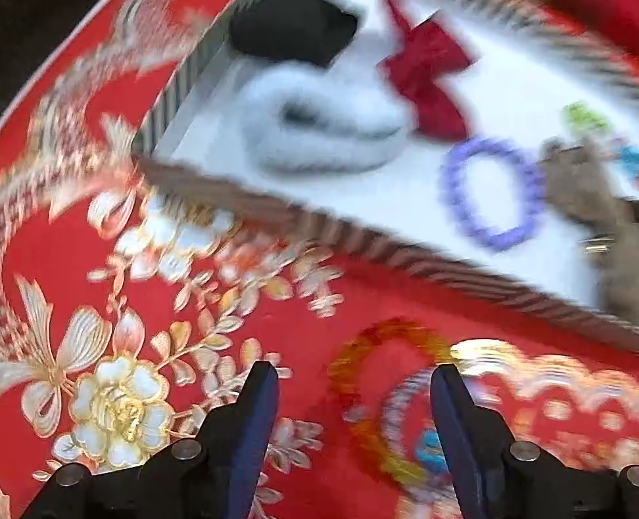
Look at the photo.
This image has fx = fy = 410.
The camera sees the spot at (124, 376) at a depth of 6.4 in.
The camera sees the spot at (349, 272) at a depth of 7.4 in.
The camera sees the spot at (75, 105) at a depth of 8.2 in.
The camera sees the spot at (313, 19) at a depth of 6.6 in.
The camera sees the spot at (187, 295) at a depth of 7.0 in.
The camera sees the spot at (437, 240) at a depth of 7.7 in.
